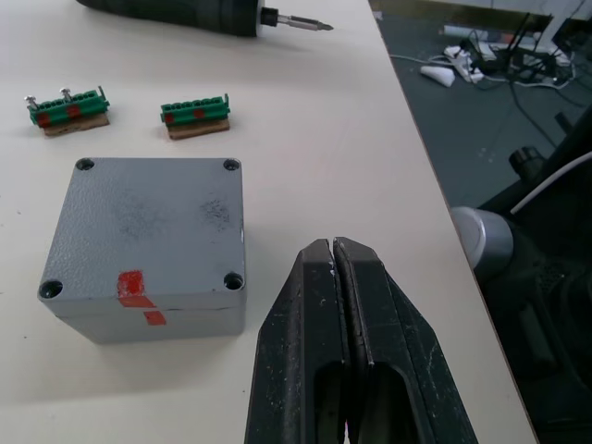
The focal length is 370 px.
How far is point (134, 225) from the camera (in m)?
0.145
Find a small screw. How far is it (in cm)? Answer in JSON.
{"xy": [30, 99], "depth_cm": 22.2}
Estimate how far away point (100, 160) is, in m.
0.162
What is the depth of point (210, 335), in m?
0.172
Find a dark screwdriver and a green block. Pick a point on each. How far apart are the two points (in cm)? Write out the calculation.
Dark screwdriver: pixel (237, 18), depth ≈ 30.1 cm
Green block: pixel (215, 108), depth ≈ 25.1 cm
Gap across the image ≈ 9.2 cm
Depth gap = 30.1 - 25.1 = 5.0 cm
Straight-line distance = √(gap across the image² + depth gap²) = √(9.2² + 5.0²) = 10.5 cm
